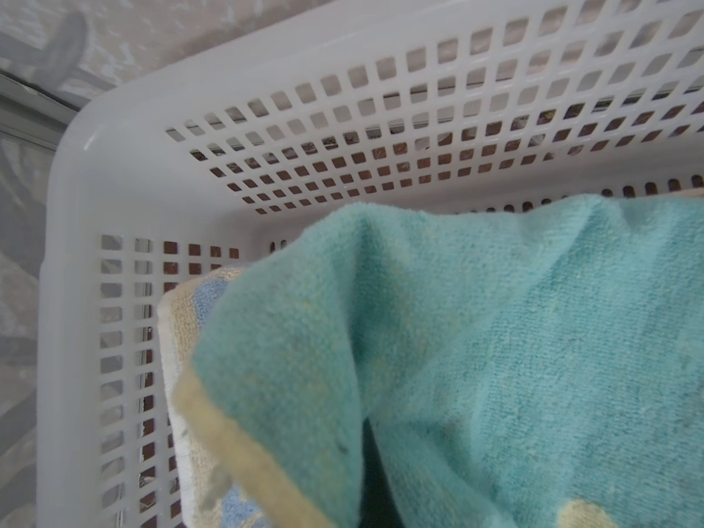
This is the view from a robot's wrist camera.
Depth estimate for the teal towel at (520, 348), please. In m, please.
0.111 m
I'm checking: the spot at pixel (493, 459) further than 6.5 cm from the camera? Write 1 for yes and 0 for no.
1
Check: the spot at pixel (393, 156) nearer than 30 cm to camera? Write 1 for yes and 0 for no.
1
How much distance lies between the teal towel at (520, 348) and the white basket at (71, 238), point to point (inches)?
7.3 in
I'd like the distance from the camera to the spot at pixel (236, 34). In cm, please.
16.1 cm
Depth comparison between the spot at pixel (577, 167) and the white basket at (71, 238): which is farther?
the spot at pixel (577, 167)
